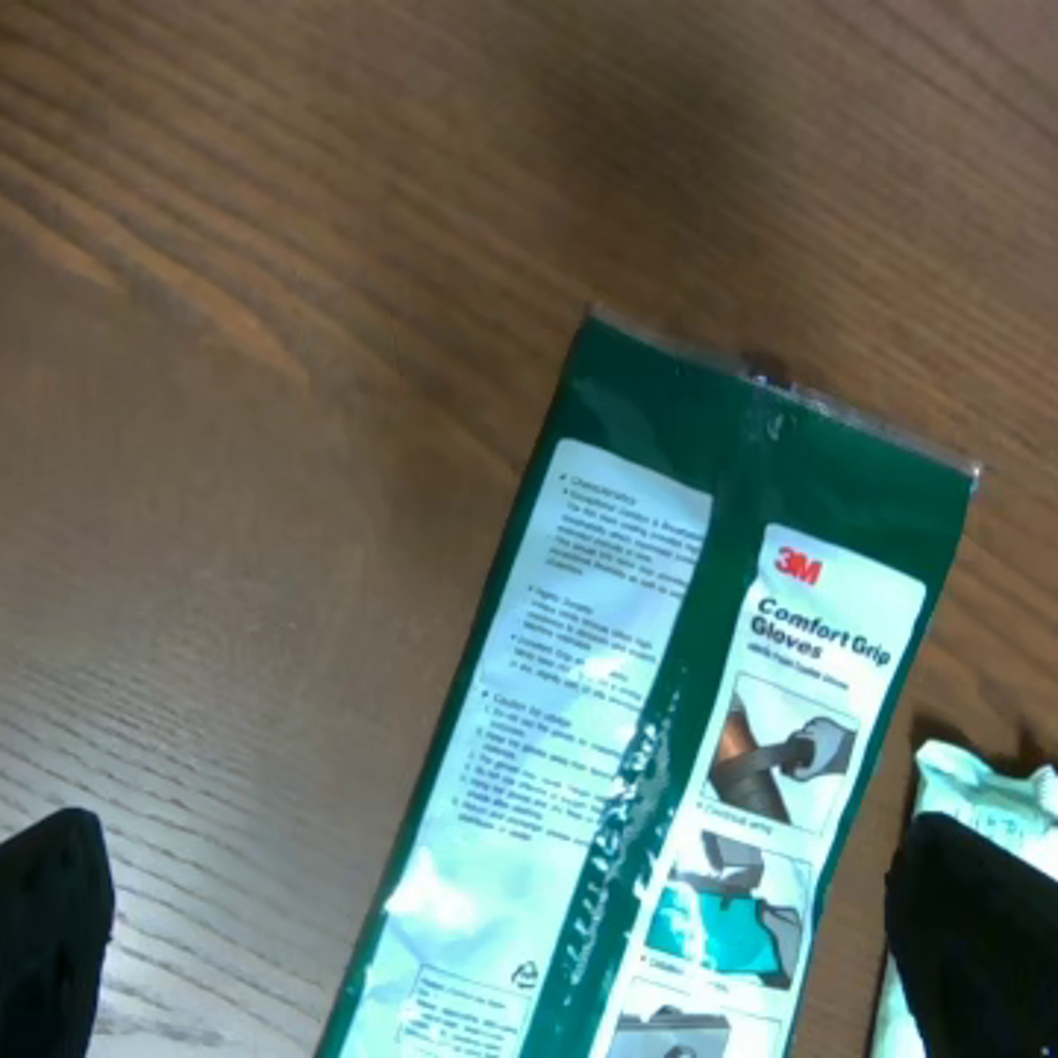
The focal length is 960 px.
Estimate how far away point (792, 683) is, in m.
0.293
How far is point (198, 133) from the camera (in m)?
0.285
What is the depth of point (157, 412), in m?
0.278
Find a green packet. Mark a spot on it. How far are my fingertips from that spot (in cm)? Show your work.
Where the fingertips would meet: at (484, 867), depth ≈ 9.5 cm
Green packet: at (724, 559), depth ≈ 29.1 cm
Forward = object depth - fingertip depth = 29.1 - 9.5 = 19.6 cm
Right of the fingertips ≈ 7.1 cm
Down from the fingertips ≈ -2.5 cm
Distance = √(forward² + right² + down²) = √(19.6² + 7.1² + (-2.5)²) = 21.0 cm
